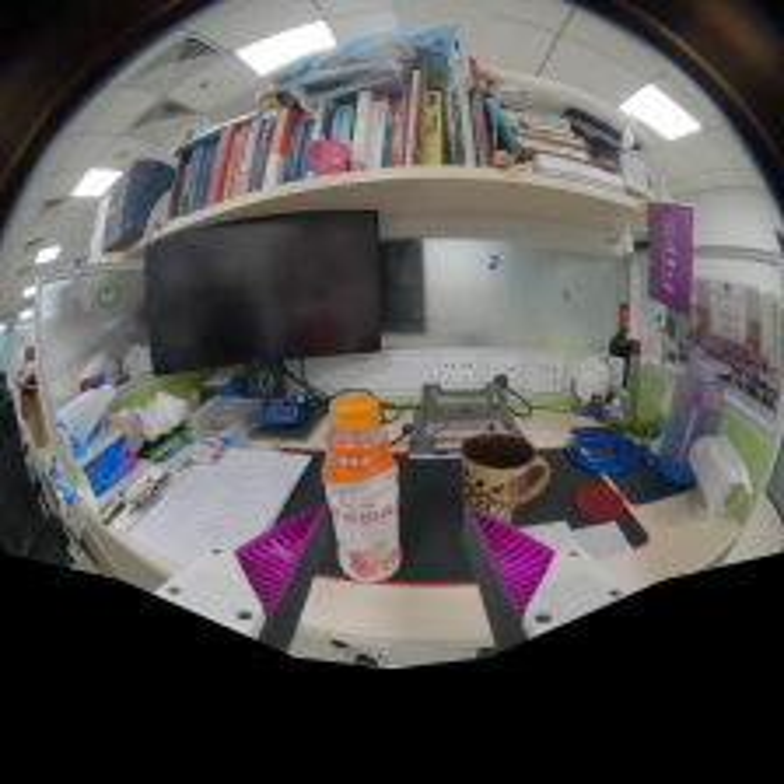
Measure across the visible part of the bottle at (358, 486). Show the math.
Physical size ≈ 6.0 cm
Endpoints: (327, 488), (397, 485)
Size in pixels = √((397 - 327)² + (488 - 485)²) = 70 px
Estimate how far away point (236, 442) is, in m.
0.563
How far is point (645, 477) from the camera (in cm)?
36.1
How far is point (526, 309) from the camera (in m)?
0.687
